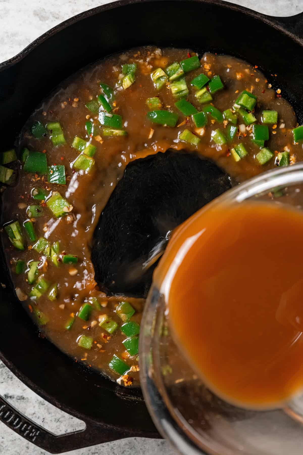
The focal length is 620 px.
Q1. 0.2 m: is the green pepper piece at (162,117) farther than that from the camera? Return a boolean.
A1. True

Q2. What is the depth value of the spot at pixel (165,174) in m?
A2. 0.503 m.

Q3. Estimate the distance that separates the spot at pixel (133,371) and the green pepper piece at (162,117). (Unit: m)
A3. 0.198 m.

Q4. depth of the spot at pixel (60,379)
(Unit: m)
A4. 0.487 m.

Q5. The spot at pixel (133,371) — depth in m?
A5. 0.486 m.

